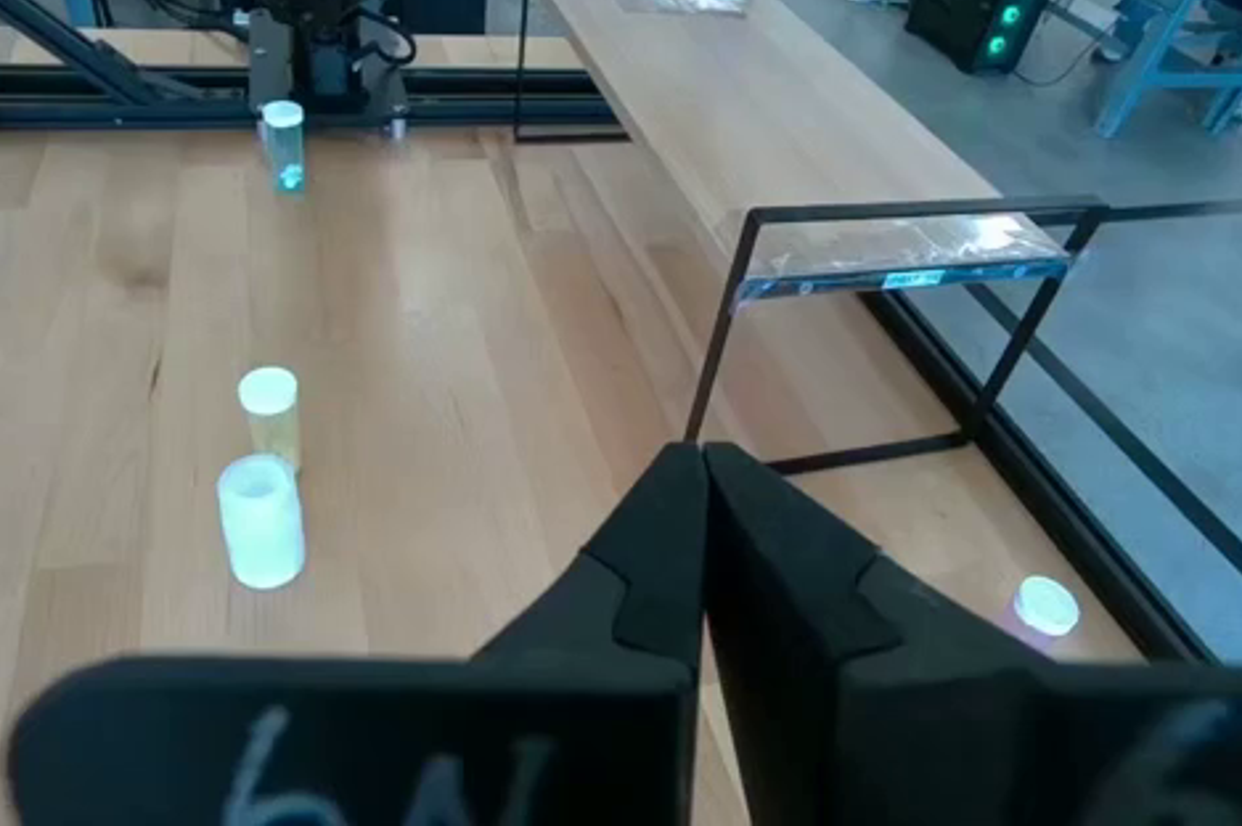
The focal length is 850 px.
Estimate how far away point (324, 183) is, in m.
0.658
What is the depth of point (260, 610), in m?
0.387
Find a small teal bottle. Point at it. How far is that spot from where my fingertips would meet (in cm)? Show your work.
Where the fingertips would meet: at (691, 484), depth ≈ 10.9 cm
Small teal bottle: at (284, 115), depth ≈ 60.9 cm
Forward = object depth - fingertip depth = 60.9 - 10.9 = 50.0 cm
Right of the fingertips ≈ -24.5 cm
Down from the fingertips ≈ -18.1 cm
Total distance = sqrt(forward^2 + right^2 + down^2) = sqrt(50.0^2 + (-24.5)^2 + (-18.1)^2) = 58.5 cm
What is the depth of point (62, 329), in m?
0.499
